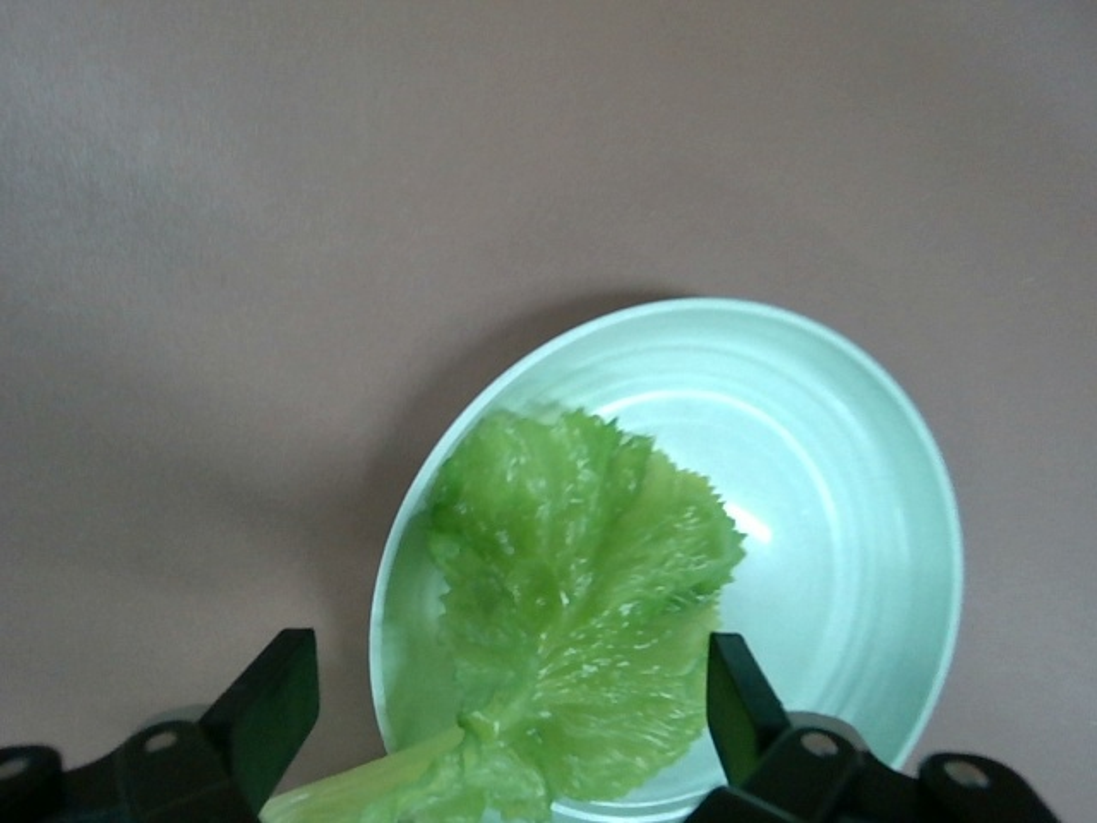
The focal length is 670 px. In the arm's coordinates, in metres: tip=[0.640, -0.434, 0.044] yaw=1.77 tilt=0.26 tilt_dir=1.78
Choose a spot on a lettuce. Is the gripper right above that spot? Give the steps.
Lettuce: at (585, 556)
Where the gripper would land: (507, 659)
Gap right in the picture ≈ 0.023 m
Gap up in the picture ≈ 0.023 m
Picture right, in the arm's axes = (cos(yaw), sin(yaw)) = (cos(1.77), sin(1.77)) = (-0.198, 0.980)
Picture up, in the arm's axes = (-sin(yaw), cos(yaw)) = (-0.980, -0.198)
Move = gap right × picture right + gap up × picture up = 0.023 × (-0.198, 0.980) + 0.023 × (-0.980, -0.198) = (-0.027, 0.018) m
Goal = tip + move = (0.640, -0.434) + (-0.027, 0.018) = (0.613, -0.416) m
Length of the move = √((-0.027)² + 0.018²) = 0.032 m
Lined up (within 0.02 m)? 0.032 ≥ 0.02, so no
